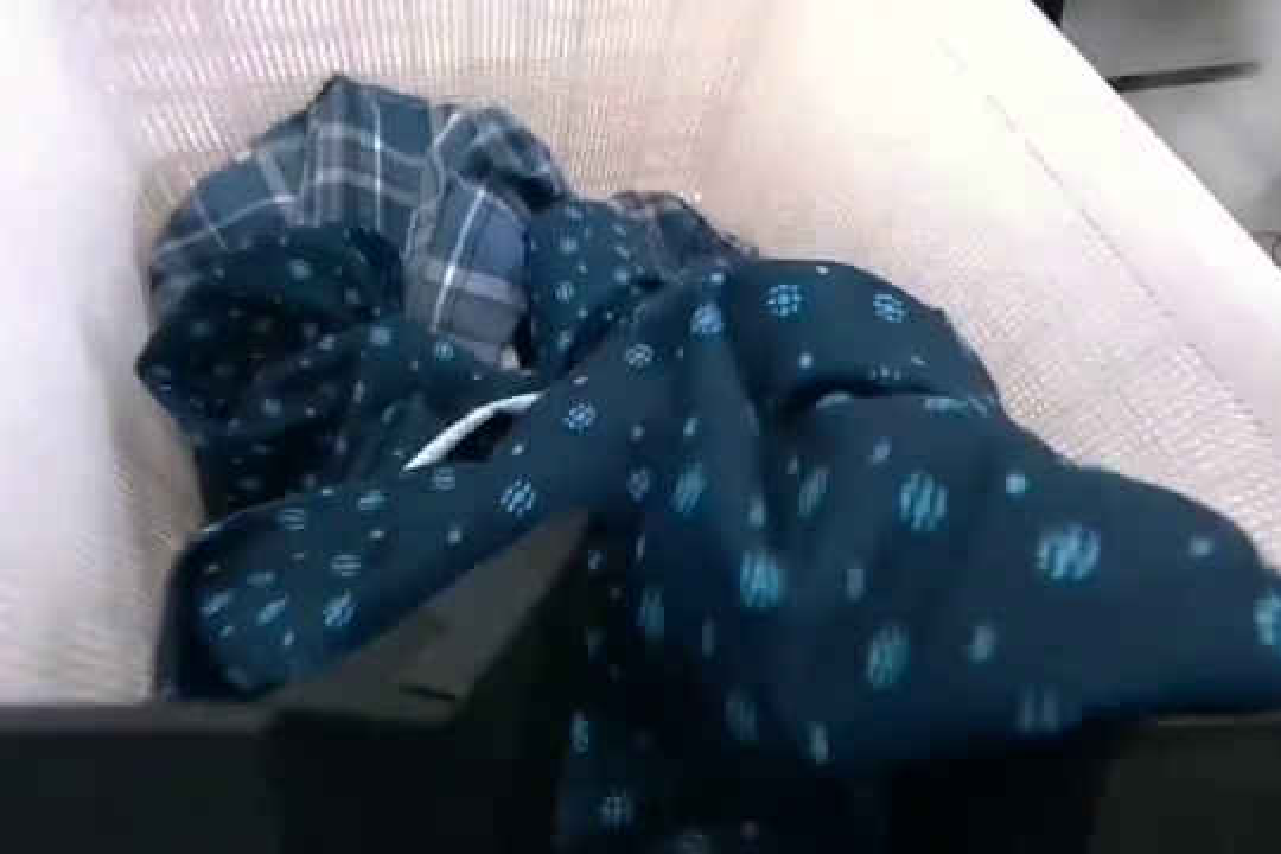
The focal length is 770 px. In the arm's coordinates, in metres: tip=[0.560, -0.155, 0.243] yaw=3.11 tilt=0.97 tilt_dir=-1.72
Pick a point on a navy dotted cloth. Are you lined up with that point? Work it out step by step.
Navy dotted cloth: pixel (689, 641)
Spot straight below the gripper: (739, 558)
Gap right in the picture ≈ -0.010 m
Gap up in the picture ≈ -0.017 m
Picture right, in the arm's axes = (cos(yaw), sin(yaw)) = (cos(3.11), sin(3.11)) = (-1.000, 0.032)
Picture up, in the arm's axes = (-sin(yaw), cos(yaw)) = (-0.032, -1.000)
Move = gap right × picture right + gap up × picture up = -0.010 × (-1.000, 0.032) + (-0.017) × (-0.032, -1.000) = (0.011, 0.017) m
New position = tip + move = (0.560, -0.155) + (0.011, 0.017) = (0.571, -0.138) m
Distance to move = √(0.011² + 0.017²) = 0.02025 m
Lined up (within 0.02 m)? 0.02025 ≥ 0.02, so no
